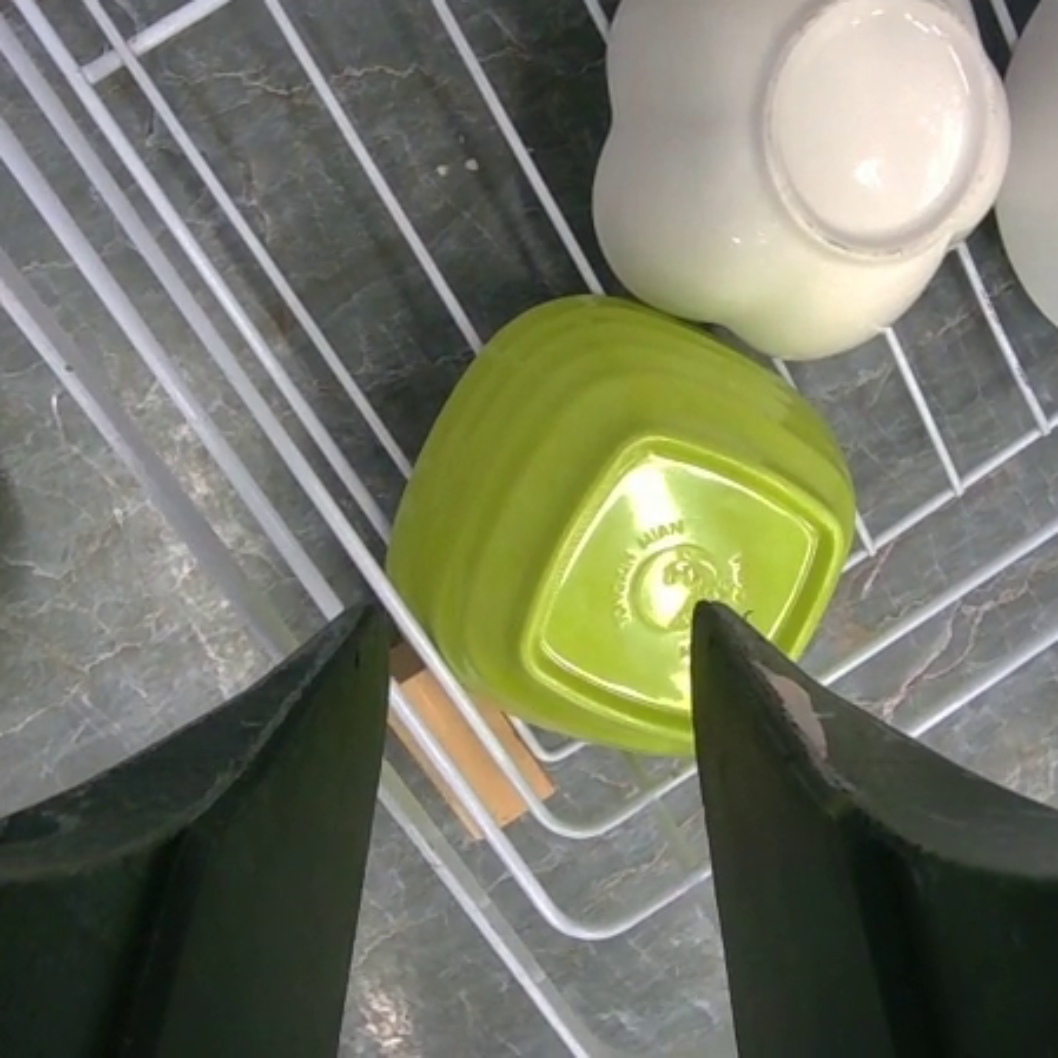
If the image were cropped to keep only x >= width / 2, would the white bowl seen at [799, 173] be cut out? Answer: no
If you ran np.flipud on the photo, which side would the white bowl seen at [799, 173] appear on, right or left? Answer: right
